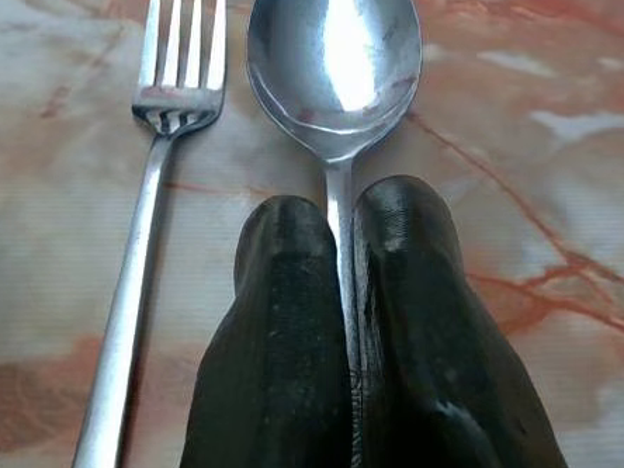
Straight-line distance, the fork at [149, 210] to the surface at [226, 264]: 22 mm.
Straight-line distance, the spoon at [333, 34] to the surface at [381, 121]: 23 mm.
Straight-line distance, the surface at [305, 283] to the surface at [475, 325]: 22 mm.
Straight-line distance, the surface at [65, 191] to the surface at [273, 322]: 81 mm.
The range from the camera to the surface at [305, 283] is 74 mm.
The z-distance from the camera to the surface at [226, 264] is 116 mm.
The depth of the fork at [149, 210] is 122 mm.
